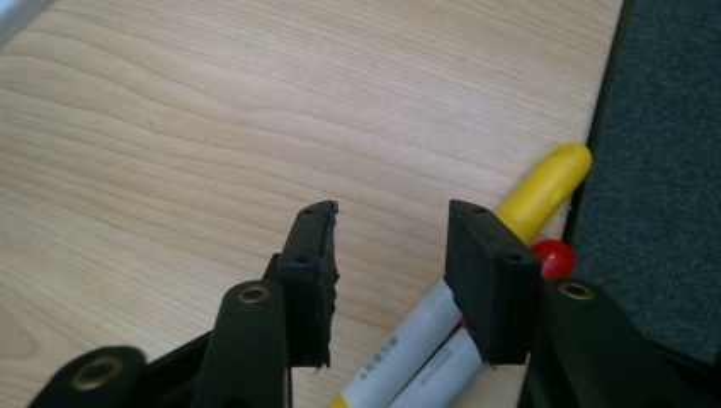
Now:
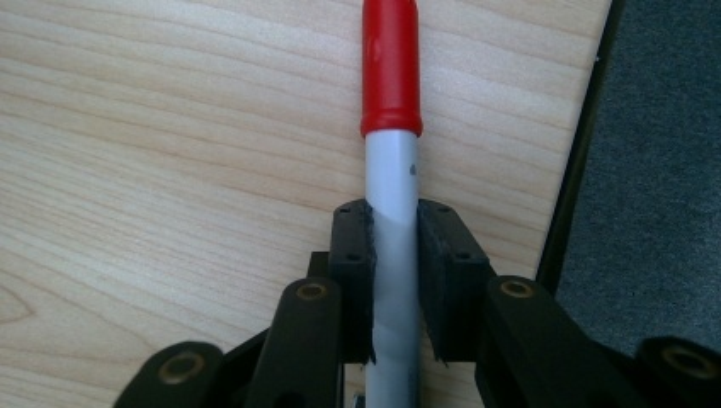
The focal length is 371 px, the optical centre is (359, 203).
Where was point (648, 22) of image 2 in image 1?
[666, 115]
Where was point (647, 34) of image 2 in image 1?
[665, 125]
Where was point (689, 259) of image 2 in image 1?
out of view
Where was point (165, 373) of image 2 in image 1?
on the gripper
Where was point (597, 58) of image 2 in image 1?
[573, 207]
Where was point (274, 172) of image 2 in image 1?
hidden
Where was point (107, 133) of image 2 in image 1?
[196, 247]
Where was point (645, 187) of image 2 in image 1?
[677, 274]
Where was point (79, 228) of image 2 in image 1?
[166, 319]
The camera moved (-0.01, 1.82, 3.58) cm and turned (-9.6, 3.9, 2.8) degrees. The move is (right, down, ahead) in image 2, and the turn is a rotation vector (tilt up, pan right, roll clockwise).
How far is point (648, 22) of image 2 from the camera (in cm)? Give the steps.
Match in image 1: (666, 115)
Lens distortion: small
With the camera's turn undone = (666, 115) rotated by (9.6, -3.9, -2.8) degrees = (636, 38)
Disparity in y = 38 - 22 = 16 px
Pixels from centre = 38 - 203 = -165 px
Depth = (focal length · move down - pixels from centre · move ahead) / disparity = (371 · 1.82 - (-165) · 3.58) / 16 = (675.22 - (-590.7)) / 16 = 1265.92 / 16 = 79.1 cm
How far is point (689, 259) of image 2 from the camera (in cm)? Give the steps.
Match in image 1: out of view, so can't triangulate
Depth ≈ 76.3 cm
